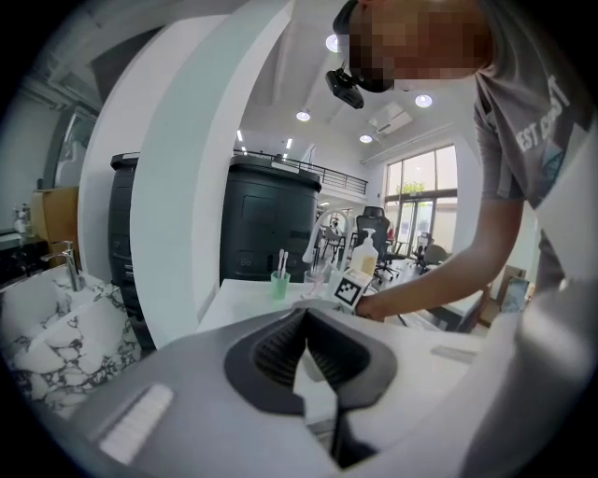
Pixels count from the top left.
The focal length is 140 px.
<question>Assess if the point at <422, 147> is at a larger distance from the camera than the point at <250, 142>.</question>
<answer>no</answer>
<question>Work out how much farther the point at <412, 267> lies from the camera than the point at <226, 273> does.</question>
<answer>Around 9 feet, I think.</answer>
<question>Does the point at <295, 235> sit beyond the 3 feet mark from the camera?</question>
<answer>no</answer>
<question>The point at <268, 137> is how far from the camera?</question>
<answer>15 feet from the camera.</answer>
<question>For this image, determine the depth of the point at <400, 288>.</question>
<answer>1 foot, roughly.</answer>
